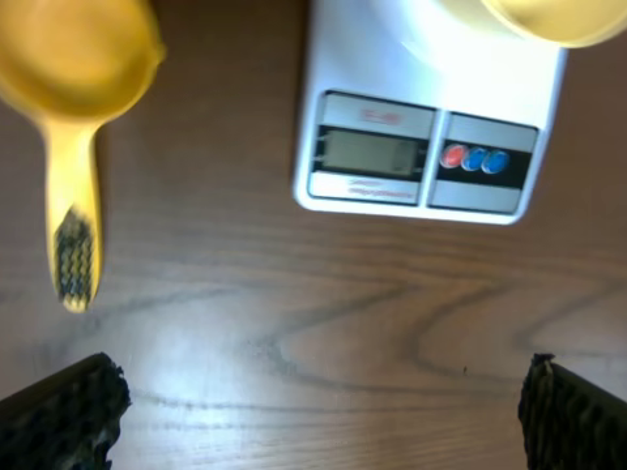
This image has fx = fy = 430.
camera range to the yellow plastic scoop seen at (72, 144): 181 mm.
the surface at (73, 123) observed depth: 178 mm.
depth to the surface at (606, 405): 71 mm.
range to the surface at (456, 263): 280 mm.
